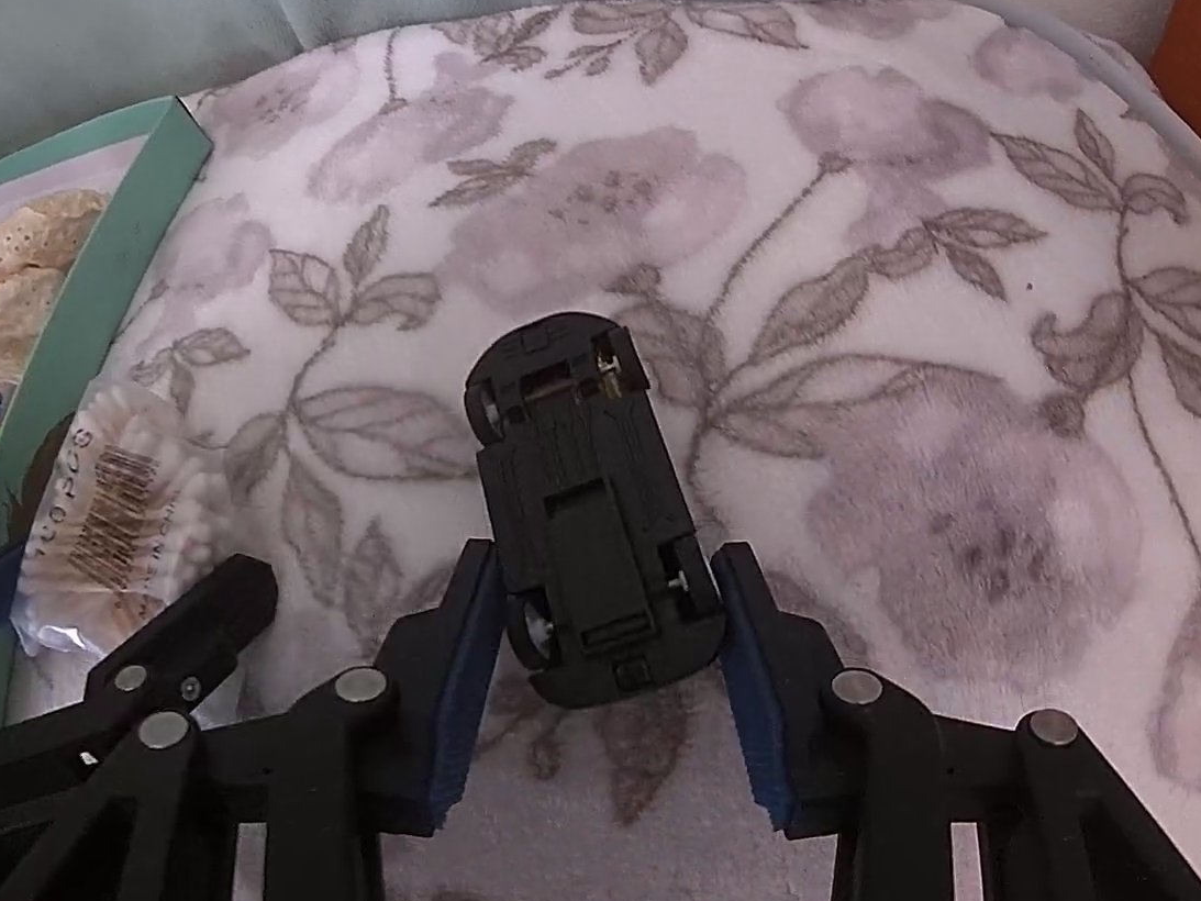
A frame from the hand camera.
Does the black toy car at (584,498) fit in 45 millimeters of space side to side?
yep
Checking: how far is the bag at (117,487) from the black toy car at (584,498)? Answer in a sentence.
The bag at (117,487) and the black toy car at (584,498) sit about 11.8 centimeters from each other.
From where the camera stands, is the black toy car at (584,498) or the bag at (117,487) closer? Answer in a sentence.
Of the black toy car at (584,498) and the bag at (117,487), the lower depth value goes to the black toy car.
